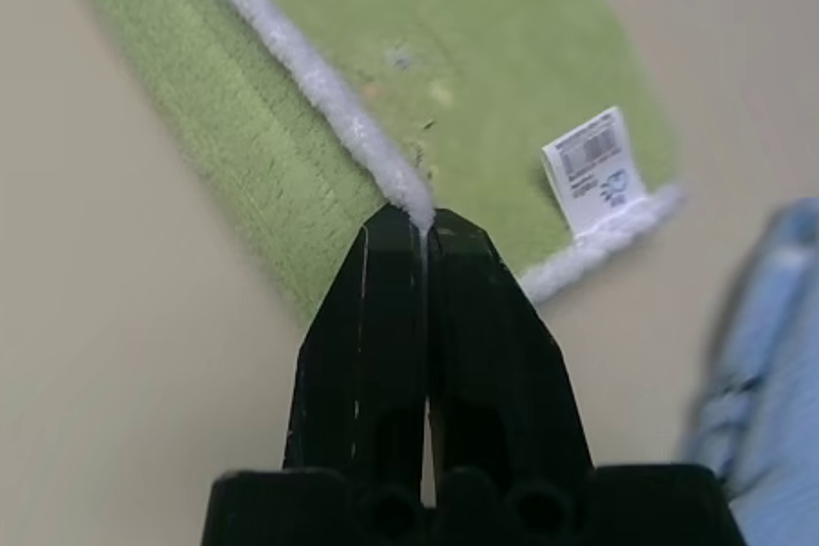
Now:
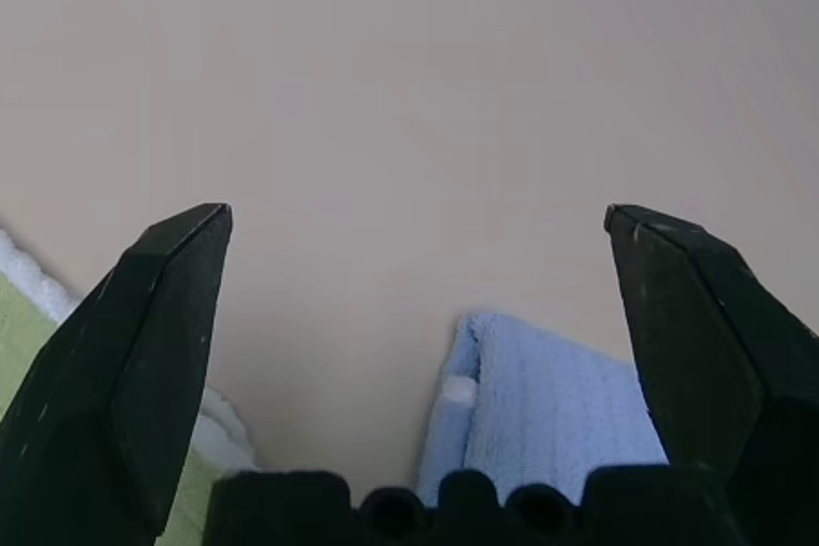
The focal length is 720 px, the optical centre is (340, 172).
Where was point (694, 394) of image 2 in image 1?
on the gripper
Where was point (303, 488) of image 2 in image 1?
on the gripper
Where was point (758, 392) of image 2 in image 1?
on the gripper
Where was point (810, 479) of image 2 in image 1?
on the gripper
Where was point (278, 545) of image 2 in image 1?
on the gripper
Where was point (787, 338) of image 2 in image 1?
on the gripper
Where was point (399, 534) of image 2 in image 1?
on the gripper
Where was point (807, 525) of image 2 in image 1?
on the gripper
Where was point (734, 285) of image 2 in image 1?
on the gripper
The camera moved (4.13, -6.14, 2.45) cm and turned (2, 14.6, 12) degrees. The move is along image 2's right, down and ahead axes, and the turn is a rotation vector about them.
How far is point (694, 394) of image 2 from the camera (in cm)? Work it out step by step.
Same point in image 1: it moves with the camera, so can't triangulate
Estimated depth ≈ 9.2 cm
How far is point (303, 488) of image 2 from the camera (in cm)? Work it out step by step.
Same point in image 1: it moves with the camera, so can't triangulate
Estimated depth ≈ 6.6 cm
